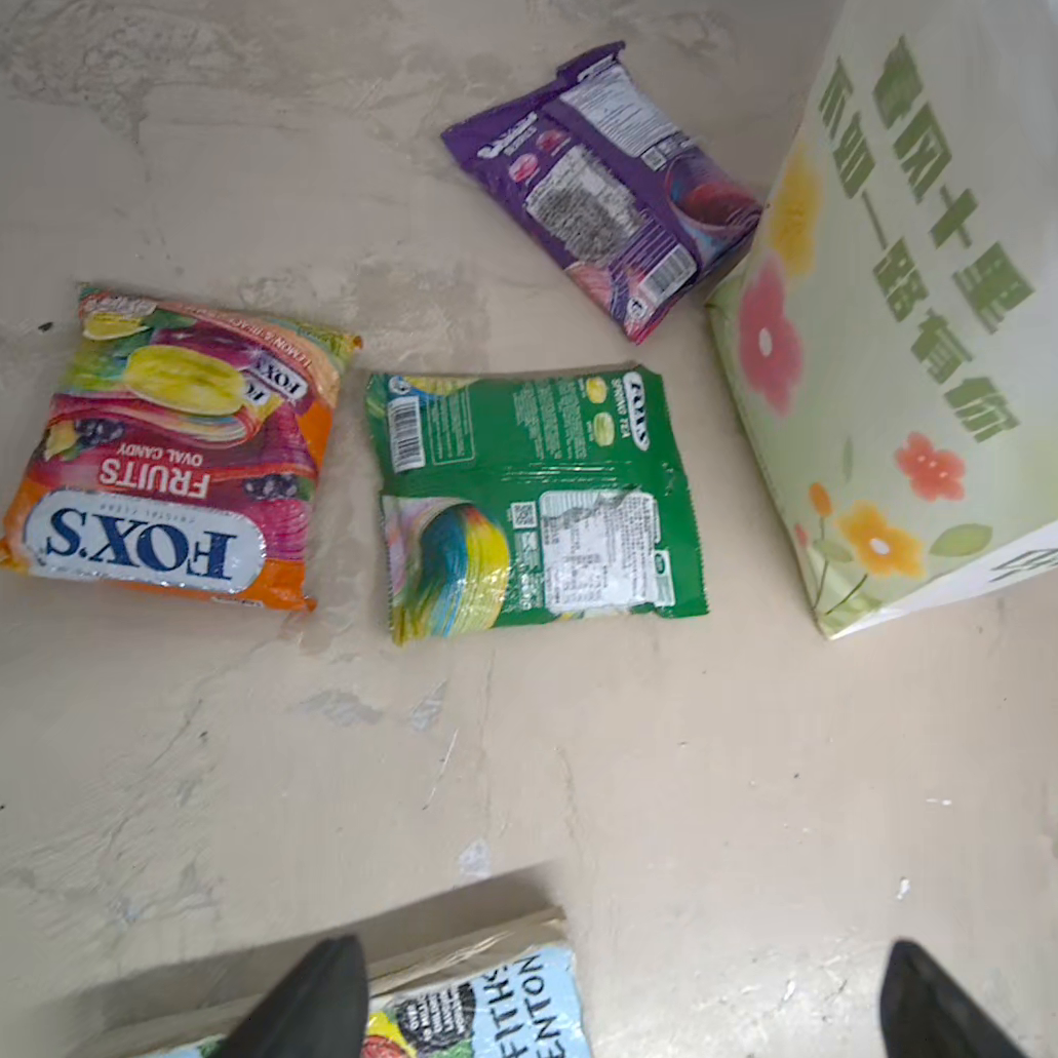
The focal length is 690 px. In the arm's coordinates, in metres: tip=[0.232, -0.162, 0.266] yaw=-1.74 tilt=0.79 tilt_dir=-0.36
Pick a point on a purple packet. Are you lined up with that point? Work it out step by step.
Purple packet: pixel (578, 155)
Going straight down, the gripper lands at: (508, 864)
Offset right in the picture ≈ 0.022 m
Offset up in the picture ≈ 0.366 m
Picture right, in the arm's axes = (cos(yaw), sin(yaw)) = (cos(-1.74), sin(-1.74)) = (-0.168, -0.986)
Picture up, in the arm's axes = (-sin(yaw), cos(yaw)) = (0.986, -0.168)
Move = offset right * picture right + offset up * picture up = 0.022 * (-0.168, -0.986) + 0.366 * (0.986, -0.168) = (0.357, -0.083) m
Goal = tip + move = (0.232, -0.162) + (0.357, -0.083) = (0.589, -0.245) m
Distance to move = sqrt(0.357^2 + (-0.083)^2) = 0.367 m
Lined up (within 0.02 m)? 0.367 >= 0.02, so no
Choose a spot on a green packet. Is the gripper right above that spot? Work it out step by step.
Green packet: pixel (537, 493)
Going straight down, the gripper lands at: (508, 864)
Offset right in the picture ≈ 0.004 m
Offset up in the picture ≈ 0.165 m
Picture right, in the arm's axes = (cos(yaw), sin(yaw)) = (cos(-1.74), sin(-1.74)) = (-0.168, -0.986)
Picture up, in the arm's axes = (-sin(yaw), cos(yaw)) = (0.986, -0.168)
Move = offset right * picture right + offset up * picture up = 0.004 * (-0.168, -0.986) + 0.165 * (0.986, -0.168) = (0.162, -0.032) m
Goal = tip + move = (0.232, -0.162) + (0.162, -0.032) = (0.394, -0.194) m
Distance to move = sqrt(0.162^2 + (-0.032)^2) = 0.165 m
Lined up (within 0.02 m)? 0.165 >= 0.02, so no
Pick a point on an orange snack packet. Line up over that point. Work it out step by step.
Orange snack packet: pixel (173, 467)
Going straight down, the gripper lands at: (508, 864)
Offset right in the picture ≈ -0.157 m
Offset up in the picture ≈ 0.159 m
Picture right, in the arm's axes = (cos(yaw), sin(yaw)) = (cos(-1.74), sin(-1.74)) = (-0.168, -0.986)
Picture up, in the arm's axes = (-sin(yaw), cos(yaw)) = (0.986, -0.168)
Move = offset right * picture right + offset up * picture up = -0.157 * (-0.168, -0.986) + 0.159 * (0.986, -0.168) = (0.183, 0.128) m
Goal = tip + move = (0.232, -0.162) + (0.183, 0.128) = (0.415, -0.034) m
Distance to move = sqrt(0.183^2 + 0.128^2) = 0.223 m
Lined up to begin with (within 0.02 m)? 0.223 >= 0.02, so no
